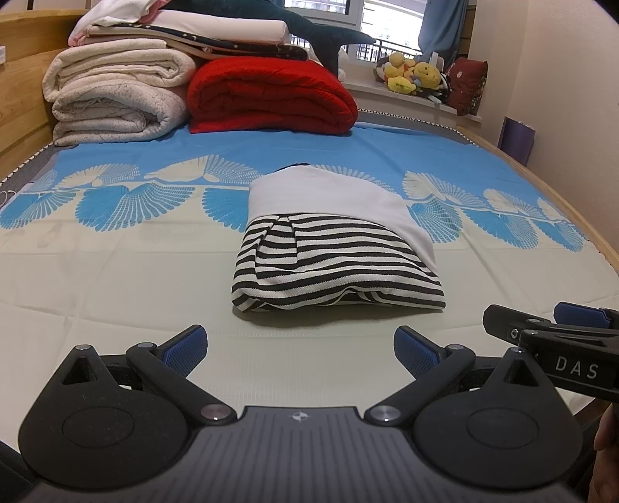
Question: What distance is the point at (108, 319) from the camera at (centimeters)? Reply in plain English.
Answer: In this image, the depth of the point at (108, 319) is roughly 28.9 centimeters.

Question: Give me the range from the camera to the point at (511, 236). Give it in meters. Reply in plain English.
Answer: The estimated depth of the point at (511, 236) from the camera is 0.554 meters.

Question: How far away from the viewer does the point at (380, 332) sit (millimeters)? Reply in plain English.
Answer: Seen from the camera, the point at (380, 332) lies at a depth of 325 millimeters.

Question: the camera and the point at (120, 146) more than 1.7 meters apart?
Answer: No

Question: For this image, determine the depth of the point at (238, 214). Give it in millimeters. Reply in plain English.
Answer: The range from the camera to the point at (238, 214) is 495 millimeters.

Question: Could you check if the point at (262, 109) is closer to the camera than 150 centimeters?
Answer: Yes

